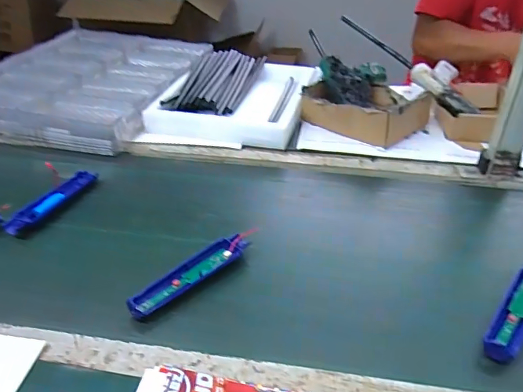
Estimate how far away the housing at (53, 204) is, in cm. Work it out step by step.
Edges: (6, 233), (95, 174)
Physical size ≈ 16.7 cm
Apparent size = sqrt((95 - 6)^2 + (233 - 174)^2) = 107 px
Focal length ≈ 440 px
Distance from the camera = focal length * physical size / apparent size = 440 * 16.7 / 107 = 68.7 cm
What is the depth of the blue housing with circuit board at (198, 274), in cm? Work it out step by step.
Edges: (129, 311), (254, 231)
Physical size ≈ 18.9 cm
Apparent size = sqrt((254 - 129)^2 + (311 - 231)^2) = 148 px
Distance from the camera = focal length * physical size / apparent size = 440 * 18.9 / 148 = 56.2 cm
